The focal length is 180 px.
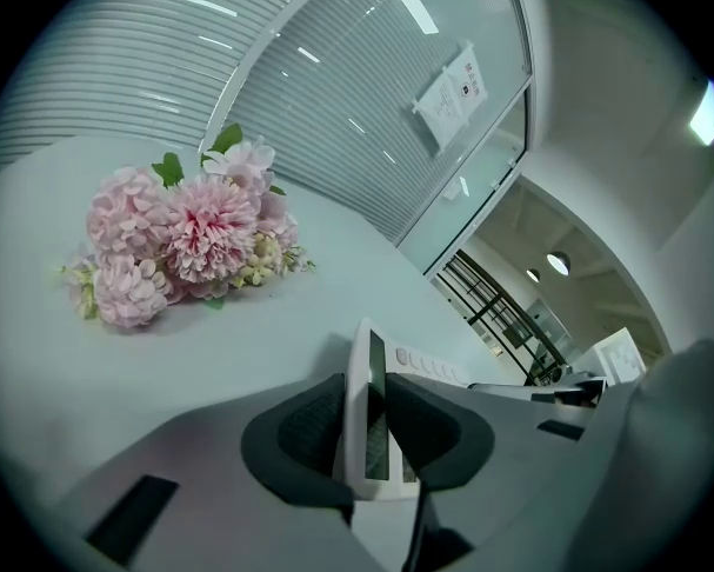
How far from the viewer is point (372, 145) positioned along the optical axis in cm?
59.4

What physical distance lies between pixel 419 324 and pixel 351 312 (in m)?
0.14

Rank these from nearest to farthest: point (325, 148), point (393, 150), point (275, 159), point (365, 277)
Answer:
point (365, 277)
point (275, 159)
point (325, 148)
point (393, 150)

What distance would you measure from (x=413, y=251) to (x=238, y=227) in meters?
1.56

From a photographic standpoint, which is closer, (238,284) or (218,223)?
(218,223)

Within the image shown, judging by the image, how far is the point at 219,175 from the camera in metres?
0.08

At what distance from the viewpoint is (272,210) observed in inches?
4.95

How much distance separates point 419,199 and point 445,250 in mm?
1104

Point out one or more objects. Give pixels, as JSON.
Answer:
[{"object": "calculator", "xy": [367, 350]}]

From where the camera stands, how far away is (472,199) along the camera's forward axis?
4.903 ft

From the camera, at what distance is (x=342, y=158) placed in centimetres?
58.2

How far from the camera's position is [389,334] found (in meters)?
0.21

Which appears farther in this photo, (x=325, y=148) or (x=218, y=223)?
(x=325, y=148)

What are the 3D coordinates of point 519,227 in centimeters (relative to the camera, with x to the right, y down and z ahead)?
(320.2, -118.2, 266.9)

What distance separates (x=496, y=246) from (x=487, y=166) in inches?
104.30

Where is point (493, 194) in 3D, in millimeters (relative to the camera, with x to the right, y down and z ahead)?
(1457, -996, 1498)

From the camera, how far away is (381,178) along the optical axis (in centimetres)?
73.9

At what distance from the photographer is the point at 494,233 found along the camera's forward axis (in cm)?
310.2
